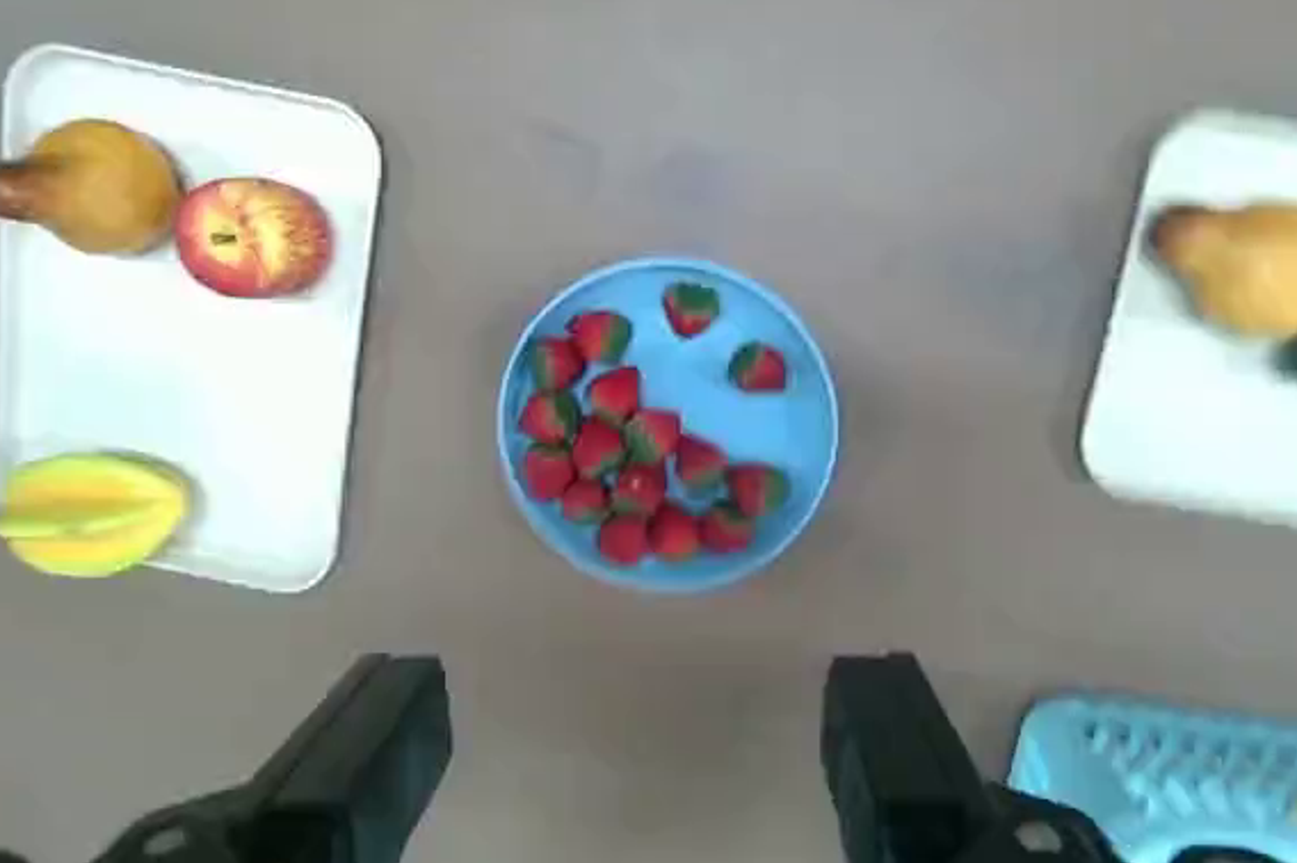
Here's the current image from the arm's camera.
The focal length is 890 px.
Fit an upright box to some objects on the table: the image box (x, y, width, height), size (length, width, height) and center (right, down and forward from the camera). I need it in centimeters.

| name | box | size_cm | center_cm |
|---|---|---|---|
| blue bowl | [498, 258, 340, 336] | [19.7, 19.6, 2.3] | [1.2, -0.2, 52.9] |

